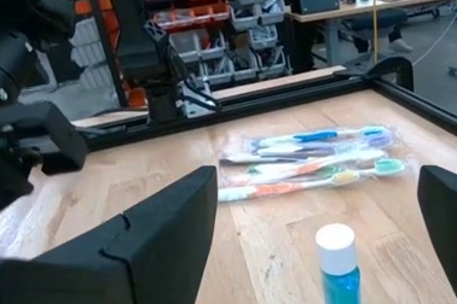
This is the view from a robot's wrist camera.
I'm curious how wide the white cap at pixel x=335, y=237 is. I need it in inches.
I'd say 0.8 in.
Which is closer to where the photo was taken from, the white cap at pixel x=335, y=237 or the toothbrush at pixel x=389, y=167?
Pretty sure it's the white cap.
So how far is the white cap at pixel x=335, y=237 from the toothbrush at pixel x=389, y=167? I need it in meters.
Close to 0.232 m.
